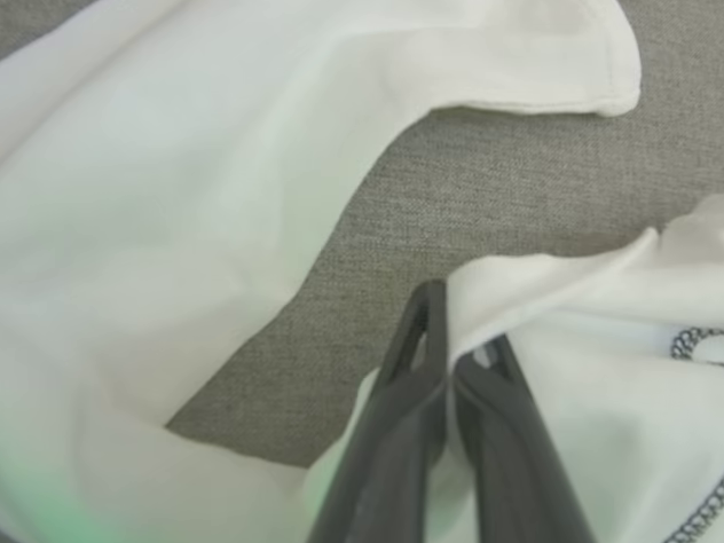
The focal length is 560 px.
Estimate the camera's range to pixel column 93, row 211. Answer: 0.119m.
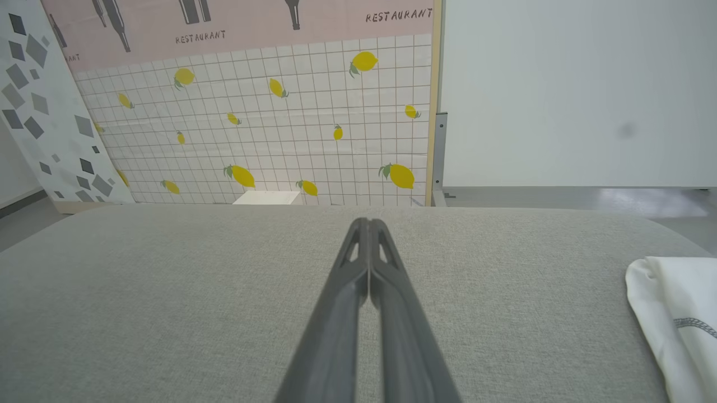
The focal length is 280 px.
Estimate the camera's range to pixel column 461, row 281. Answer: 0.279m.
